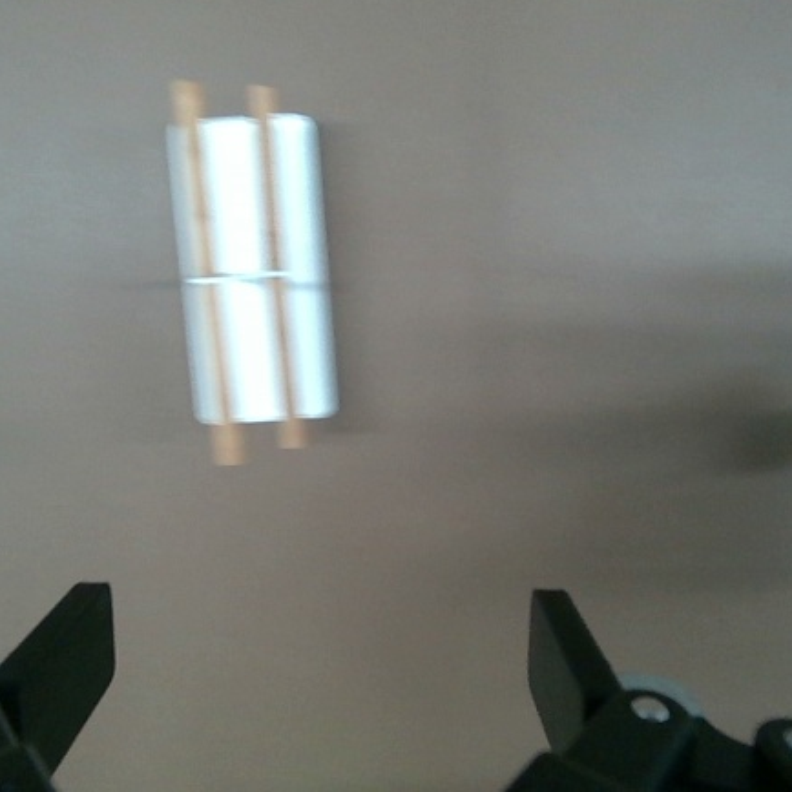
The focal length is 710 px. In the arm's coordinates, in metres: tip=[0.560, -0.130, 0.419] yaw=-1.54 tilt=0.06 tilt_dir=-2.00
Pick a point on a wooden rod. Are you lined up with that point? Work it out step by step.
Wooden rod: at (188, 93)
Where the gripper would land: (328, 380)
Offset right in the image ≈ -0.080 m
Offset up in the image ≈ 0.196 m
Image right, in the arm's axes = (cos(yaw), sin(yaw)) = (cos(-1.54), sin(-1.54)) = (0.031, -1.000)
Image up, in the arm's axes = (-sin(yaw), cos(yaw)) = (1.000, 0.031)
Move = offset right × image right + offset up × image up = -0.080 × (0.031, -1.000) + 0.196 × (1.000, 0.031) = (0.194, 0.086) m
Goal = tip + move = (0.560, -0.130) + (0.194, 0.086) = (0.754, -0.044) m
Distance to move = √(0.194² + 0.086²) = 0.212 m
Lined up (within 0.02 m)? 0.212 ≥ 0.02, so no
